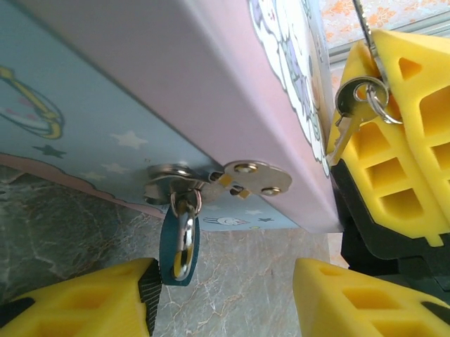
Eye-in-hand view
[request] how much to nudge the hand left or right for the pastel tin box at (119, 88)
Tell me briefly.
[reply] Measured left/right from the fingertips, the pastel tin box at (119, 88) sits 16 millimeters left.
